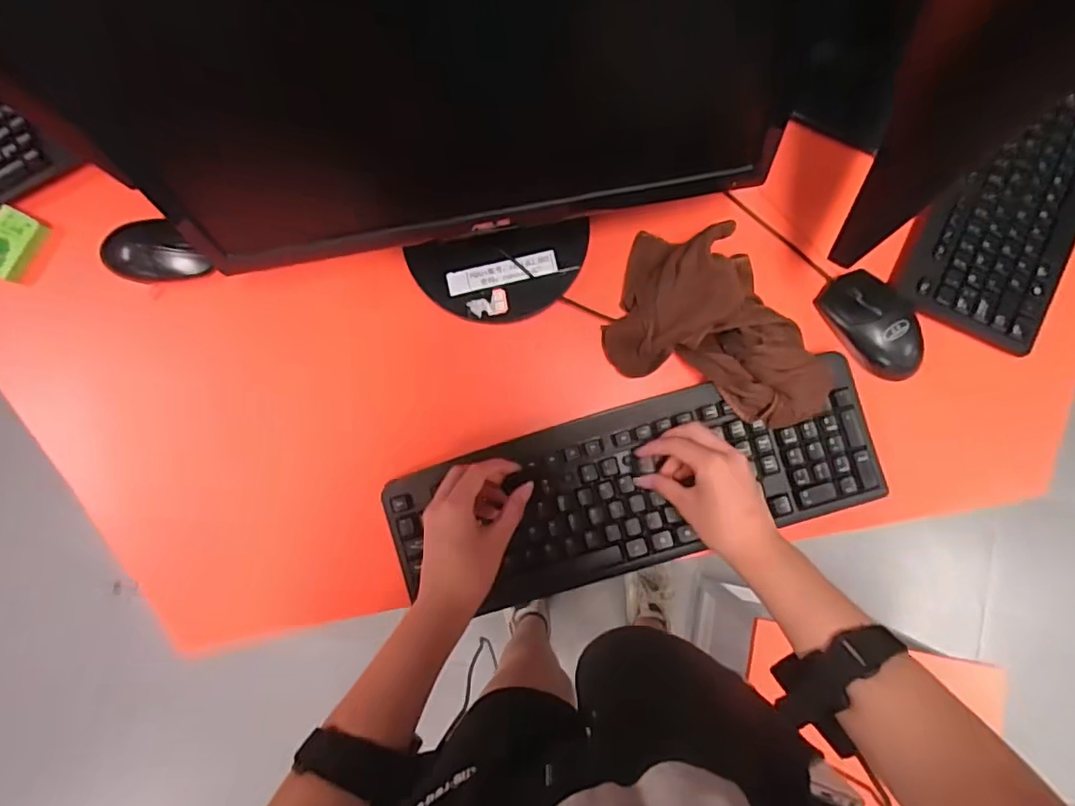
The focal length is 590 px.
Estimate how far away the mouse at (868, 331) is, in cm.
52.8
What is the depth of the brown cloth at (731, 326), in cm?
50.3
